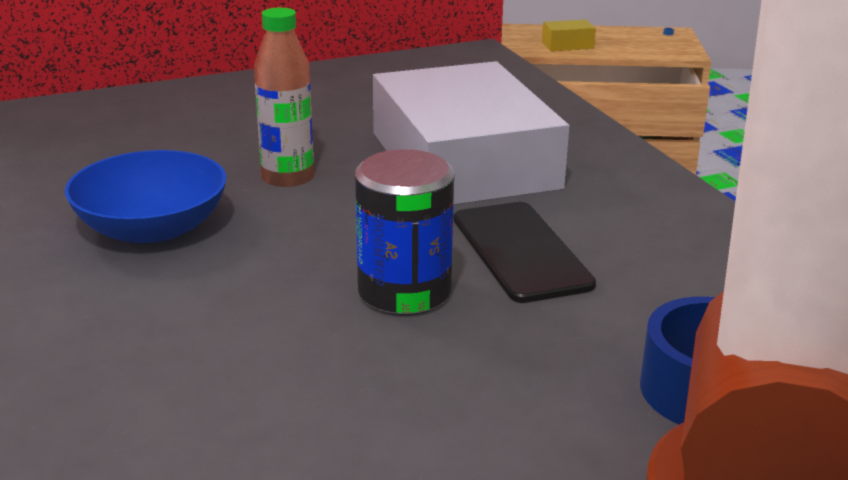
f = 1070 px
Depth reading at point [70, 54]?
~1.202 m
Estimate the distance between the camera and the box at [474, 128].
~0.971 m
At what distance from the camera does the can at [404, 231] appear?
~0.779 m
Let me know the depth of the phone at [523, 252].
~0.890 m
